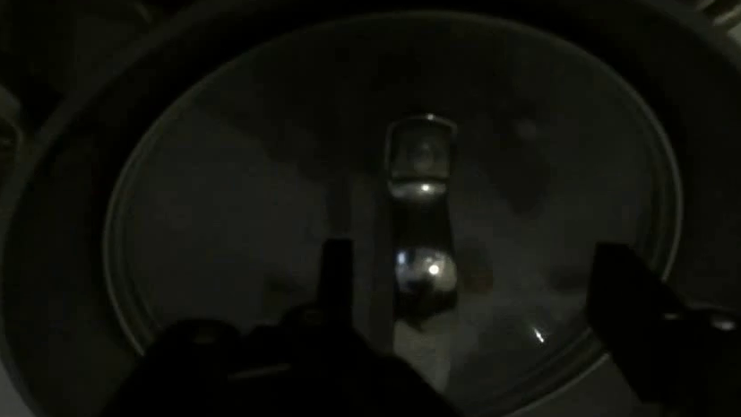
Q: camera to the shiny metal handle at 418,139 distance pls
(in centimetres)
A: About 15.8 centimetres from the camera.
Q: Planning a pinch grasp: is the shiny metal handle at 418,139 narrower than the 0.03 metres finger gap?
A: yes
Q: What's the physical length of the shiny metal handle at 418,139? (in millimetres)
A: Maybe 49 millimetres.
